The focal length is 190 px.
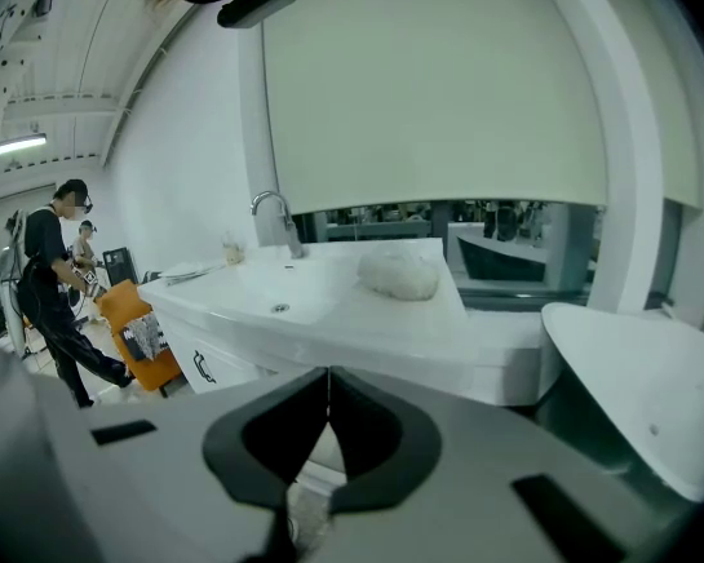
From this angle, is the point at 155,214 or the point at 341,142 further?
the point at 155,214

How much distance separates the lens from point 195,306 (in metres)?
0.328

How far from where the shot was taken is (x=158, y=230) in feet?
3.611

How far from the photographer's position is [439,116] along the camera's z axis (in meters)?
0.574

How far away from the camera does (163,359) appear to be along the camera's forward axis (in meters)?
0.743

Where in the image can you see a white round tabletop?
(638, 386)

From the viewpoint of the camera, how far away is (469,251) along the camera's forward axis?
54.98 inches

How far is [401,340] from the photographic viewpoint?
0.211 metres

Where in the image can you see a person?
(60,298)

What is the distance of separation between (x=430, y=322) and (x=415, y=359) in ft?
0.311

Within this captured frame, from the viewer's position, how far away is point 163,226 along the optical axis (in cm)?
105.9

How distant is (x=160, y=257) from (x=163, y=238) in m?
0.244

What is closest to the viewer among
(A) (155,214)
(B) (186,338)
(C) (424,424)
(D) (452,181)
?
(C) (424,424)

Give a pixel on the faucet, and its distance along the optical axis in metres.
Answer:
(293,240), 0.655 metres

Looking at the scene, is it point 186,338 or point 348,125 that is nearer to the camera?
point 186,338

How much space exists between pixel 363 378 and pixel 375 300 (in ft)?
0.883

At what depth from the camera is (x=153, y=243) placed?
1.202 meters

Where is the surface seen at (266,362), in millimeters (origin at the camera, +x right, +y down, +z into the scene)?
(-165, 163, 351)

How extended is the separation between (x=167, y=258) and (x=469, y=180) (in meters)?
2.036

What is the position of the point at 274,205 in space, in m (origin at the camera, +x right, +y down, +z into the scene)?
(-0.400, -0.394, 0.918)
